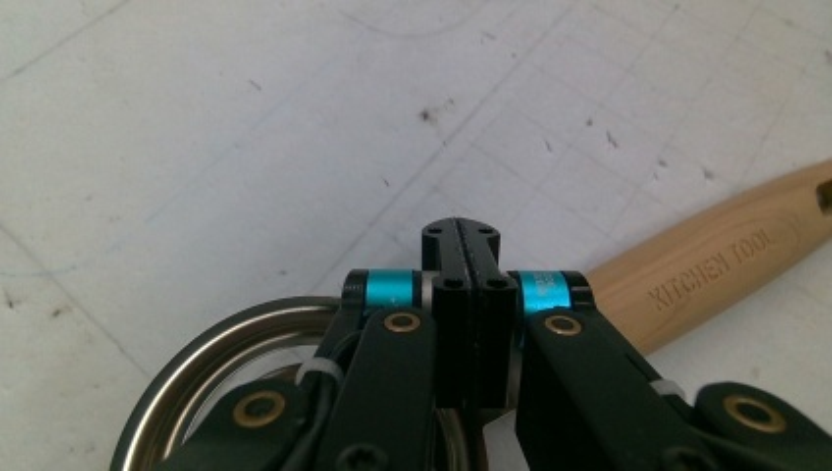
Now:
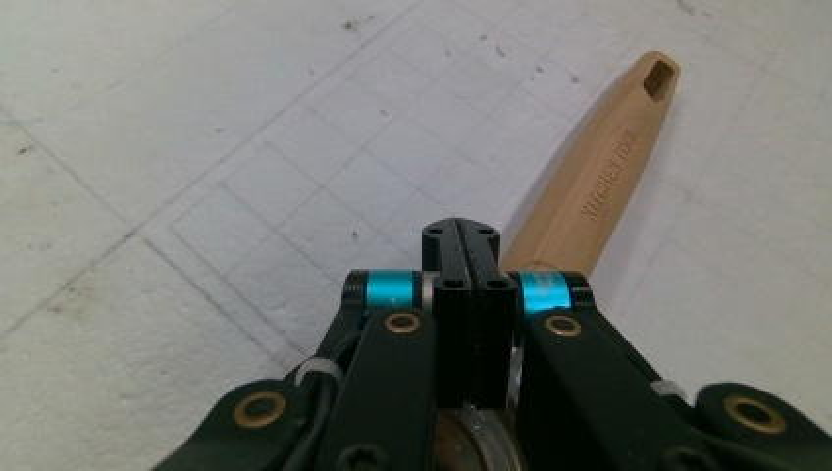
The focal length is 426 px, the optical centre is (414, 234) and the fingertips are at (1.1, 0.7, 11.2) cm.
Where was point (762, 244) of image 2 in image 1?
out of view
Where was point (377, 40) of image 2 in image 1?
[462, 133]
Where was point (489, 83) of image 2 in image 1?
[604, 187]
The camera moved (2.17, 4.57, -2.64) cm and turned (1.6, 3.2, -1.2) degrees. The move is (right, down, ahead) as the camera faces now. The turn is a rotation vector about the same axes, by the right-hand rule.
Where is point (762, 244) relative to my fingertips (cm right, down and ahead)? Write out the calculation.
Match in image 1: out of view, so can't triangulate
Depth by eye ≈ 13.4 cm
Right of the camera ≈ 11.1 cm
Down from the camera ≈ 0.3 cm
Offset = (right, down, depth) - fingertips = (11.1, 0.3, 13.4) - (1.1, 0.7, 11.2) = (10.0, -0.4, 2.2) cm
If I closed now, would that point be between the fingertips? no
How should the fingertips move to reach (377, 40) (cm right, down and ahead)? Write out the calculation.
Match in image 1: (462, 133)
Lens distortion: small
With the camera's turn undone = (462, 133) rotated by (-1.6, -3.2, 1.2) degrees = (440, 147)
Shift in y = 147 - 40 = 107 px
Pixels from centre = 147 - 234 = -87 px
Depth = (focal length · move down - pixels from centre · move ahead) / shift = (426 · 4.57 - (-87) · (-2.64)) / 107 = (1946.82 - 229.68) / 107 = 1717.14 / 107 = 16.0 cm
Right of the camera = (x - centre x) · depth / focal length = (377 - 414) · 16.0 / 426 = -1.4 cm
Down from the camera = (y - centre y) · depth / focal length = (40 - 234) · 16.0 / 426 = -7.3 cm
Offset = (right, down, depth) - fingertips = (-1.4, -7.3, 16.0) - (1.1, 0.7, 11.2) = (-2.5, -8.0, 4.8) cm
If I closed now, would that point be between the fingertips? no
